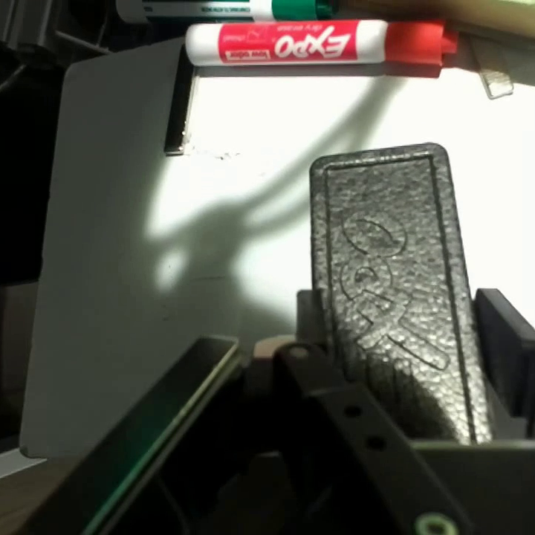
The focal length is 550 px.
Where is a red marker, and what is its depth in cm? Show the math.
Position in the image: (333, 41)
Edge pixels: (186, 43), (456, 43)
Size in pixels = 456 - 186 = 270 px
True size ≈ 12.2 cm
Distance from the camera = focal length · true size / size in pixels = 550 · 12.2 / 270 = 24.9 cm
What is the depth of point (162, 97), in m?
0.268
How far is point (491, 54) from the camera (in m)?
0.223
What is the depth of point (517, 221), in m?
0.210
